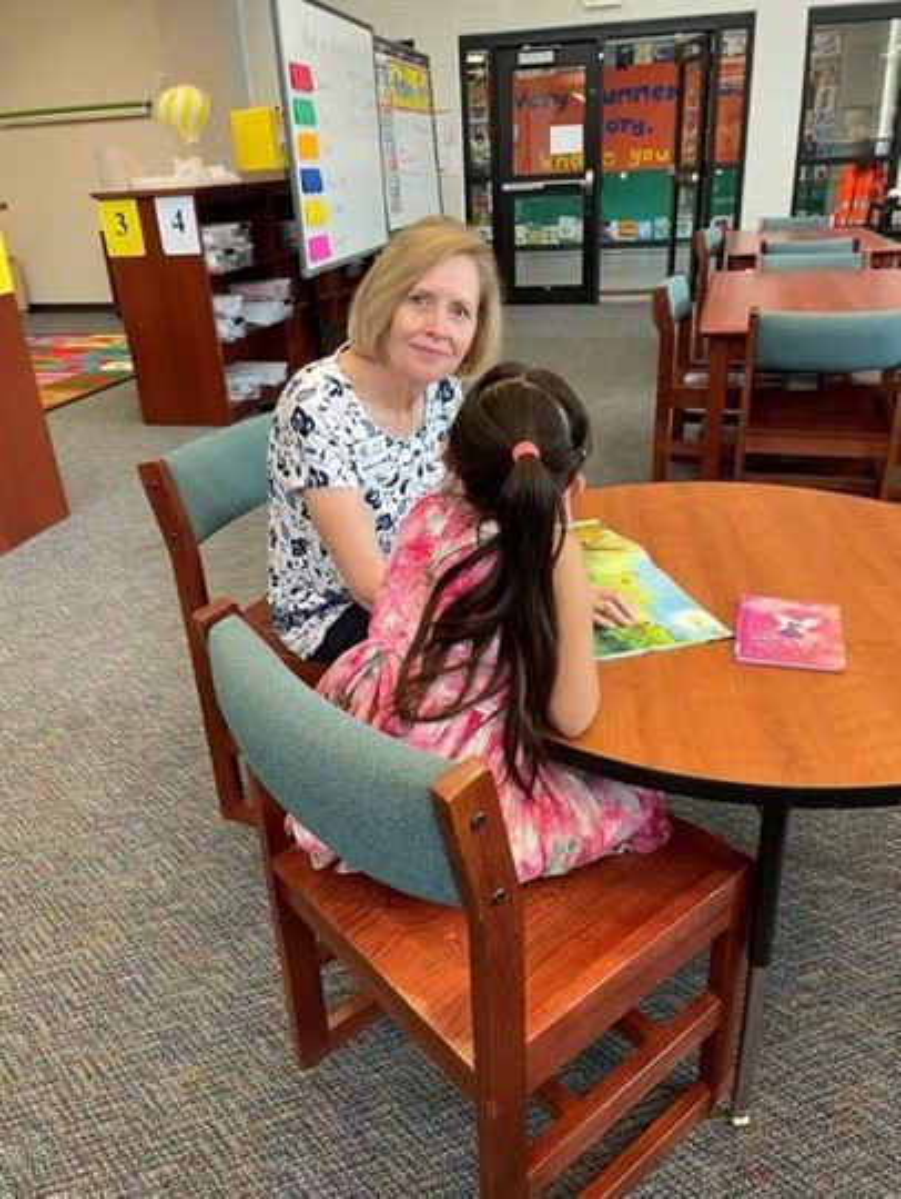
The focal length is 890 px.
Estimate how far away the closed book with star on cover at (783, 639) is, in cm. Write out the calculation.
Opposite edges: (735, 628), (843, 639)
Actual span ≈ 13.1 cm
Span in the image = √((843 - 735)² + (639 - 628)²) = 109 px
Depth = focal length · actual span / span in the image = 890 · 13.1 / 109 = 107.0 cm
